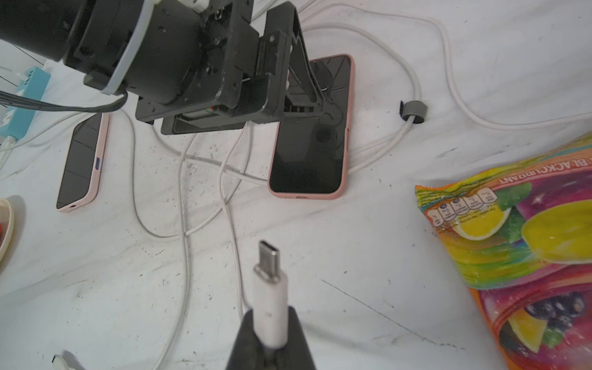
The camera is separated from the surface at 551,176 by 7.2 inches.
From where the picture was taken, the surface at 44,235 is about 14.9 inches away.
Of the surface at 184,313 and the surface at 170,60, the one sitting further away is the surface at 184,313.
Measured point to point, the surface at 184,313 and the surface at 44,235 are 11.1 inches apart.
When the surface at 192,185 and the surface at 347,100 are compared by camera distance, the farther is the surface at 192,185.
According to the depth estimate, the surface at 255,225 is 10.8 inches from the camera.
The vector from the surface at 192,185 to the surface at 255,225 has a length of 3.8 inches.
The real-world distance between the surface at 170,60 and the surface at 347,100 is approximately 7.1 inches.
